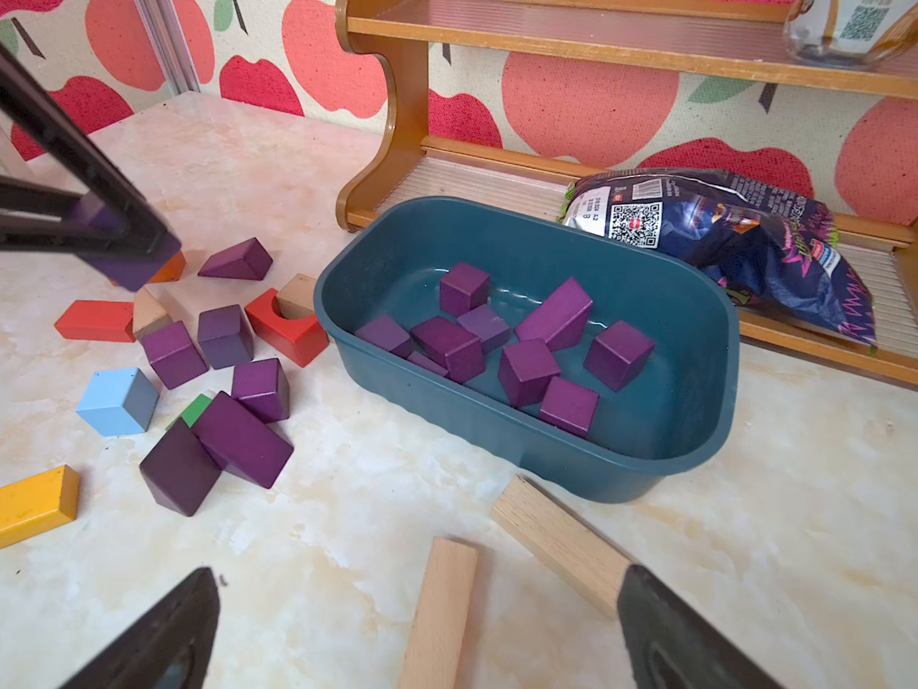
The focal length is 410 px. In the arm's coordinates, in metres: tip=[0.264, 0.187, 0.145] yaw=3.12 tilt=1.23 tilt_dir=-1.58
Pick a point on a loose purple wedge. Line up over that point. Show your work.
Loose purple wedge: pixel (235, 259)
Where the gripper would land: (422, 680)
Error right in the image ≈ -0.165 m
Error up in the image ≈ 0.282 m
Image right, in the arm's axes = (cos(yaw), sin(yaw)) = (cos(3.12), sin(3.12)) = (-1.000, 0.022)
Image up, in the arm's axes = (-sin(yaw), cos(yaw)) = (-0.022, -1.000)
Move = error right · image right + error up · image up = -0.165 · (-1.000, 0.022) + 0.282 · (-0.022, -1.000) = (0.159, -0.286) m
Target = tip + move = (0.264, 0.187) + (0.159, -0.286) = (0.423, -0.099) m
Length of the move = √(0.159² + (-0.286)²) = 0.327 m
Already lined up (within 0.02 m)? 0.327 ≥ 0.02, so no
